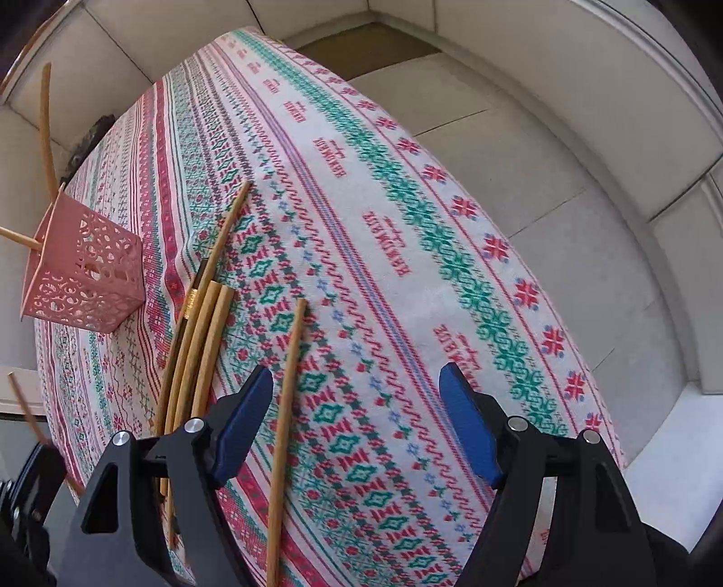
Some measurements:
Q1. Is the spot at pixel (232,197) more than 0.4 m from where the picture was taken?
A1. No

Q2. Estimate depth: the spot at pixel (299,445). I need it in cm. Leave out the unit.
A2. 12.9

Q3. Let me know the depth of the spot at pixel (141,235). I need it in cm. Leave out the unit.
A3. 19.5

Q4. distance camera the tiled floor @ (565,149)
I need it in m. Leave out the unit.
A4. 0.450

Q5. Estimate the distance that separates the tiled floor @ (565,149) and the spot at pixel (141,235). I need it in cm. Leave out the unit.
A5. 79.7

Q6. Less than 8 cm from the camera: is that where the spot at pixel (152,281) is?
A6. No

